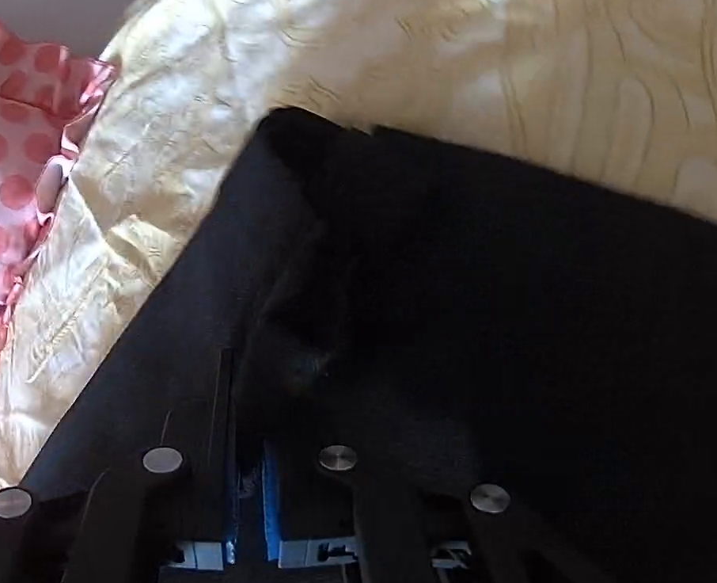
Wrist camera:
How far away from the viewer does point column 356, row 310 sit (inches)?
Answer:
About 4.7 inches
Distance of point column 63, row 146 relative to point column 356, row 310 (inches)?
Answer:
About 11.7 inches
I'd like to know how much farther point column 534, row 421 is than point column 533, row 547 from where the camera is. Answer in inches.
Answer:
About 1.1 inches
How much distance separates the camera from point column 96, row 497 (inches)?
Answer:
About 2.5 inches
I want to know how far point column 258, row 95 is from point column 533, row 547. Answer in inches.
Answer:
About 6.7 inches
